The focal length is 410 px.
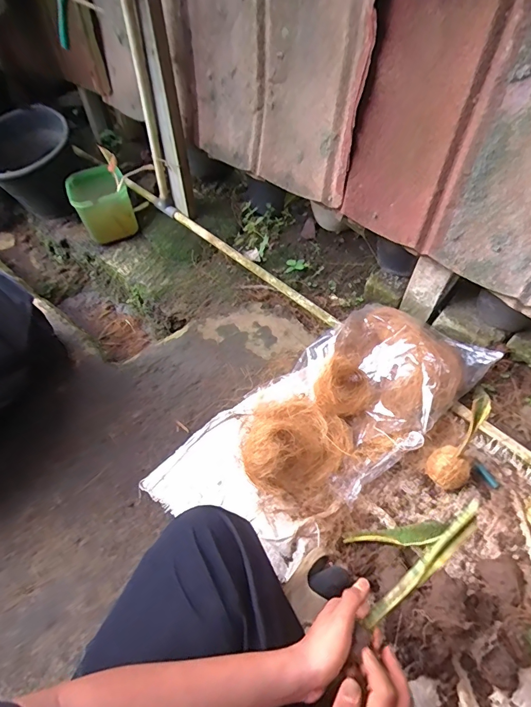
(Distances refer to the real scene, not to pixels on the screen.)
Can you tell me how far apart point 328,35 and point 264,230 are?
1.892 ft

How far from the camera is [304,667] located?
1.352 ft

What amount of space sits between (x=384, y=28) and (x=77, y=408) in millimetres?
861

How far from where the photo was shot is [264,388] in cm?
89.2

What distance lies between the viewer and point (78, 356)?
947 millimetres

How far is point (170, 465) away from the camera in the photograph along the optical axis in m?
0.80

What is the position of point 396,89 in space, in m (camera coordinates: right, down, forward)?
(0.212, -0.428, 0.657)

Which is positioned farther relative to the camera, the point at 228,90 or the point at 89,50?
the point at 89,50

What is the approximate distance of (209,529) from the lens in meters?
0.50

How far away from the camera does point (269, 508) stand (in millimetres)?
741

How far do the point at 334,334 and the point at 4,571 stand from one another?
75.3cm

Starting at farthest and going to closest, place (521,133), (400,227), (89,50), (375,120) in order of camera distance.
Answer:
(89,50)
(400,227)
(375,120)
(521,133)

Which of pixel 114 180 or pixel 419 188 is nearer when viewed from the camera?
pixel 419 188

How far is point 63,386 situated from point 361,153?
74.5 centimetres

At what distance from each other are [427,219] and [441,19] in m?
0.28

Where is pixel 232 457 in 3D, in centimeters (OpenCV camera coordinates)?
(-6.4, 20.4, 79.3)

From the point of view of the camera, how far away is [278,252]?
1.20 meters

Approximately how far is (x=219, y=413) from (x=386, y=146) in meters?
0.60

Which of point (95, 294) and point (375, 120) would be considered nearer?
point (375, 120)

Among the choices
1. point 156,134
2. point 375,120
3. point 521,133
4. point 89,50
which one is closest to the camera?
point 521,133

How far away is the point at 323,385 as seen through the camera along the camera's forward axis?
0.78 metres

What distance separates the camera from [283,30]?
0.75 meters

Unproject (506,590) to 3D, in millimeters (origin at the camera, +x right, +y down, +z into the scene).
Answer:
(383, 377, 644)
